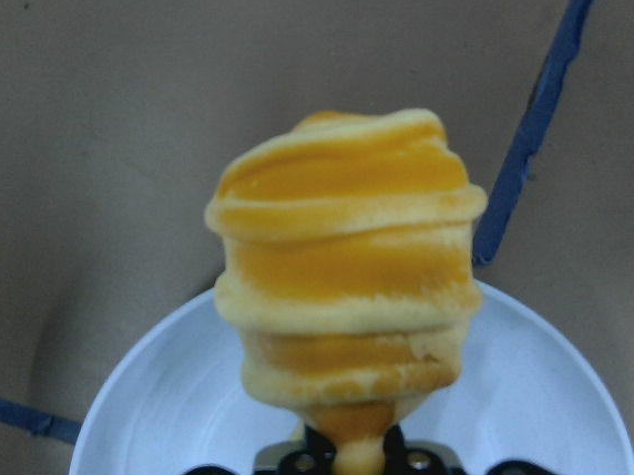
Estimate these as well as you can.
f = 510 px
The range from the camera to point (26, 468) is twenty-one centimetres.
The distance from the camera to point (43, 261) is twenty centimetres.
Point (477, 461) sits twenty centimetres from the camera.
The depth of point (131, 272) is twenty centimetres.
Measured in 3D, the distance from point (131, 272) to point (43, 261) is three centimetres.
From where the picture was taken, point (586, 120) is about nineteen centimetres away.
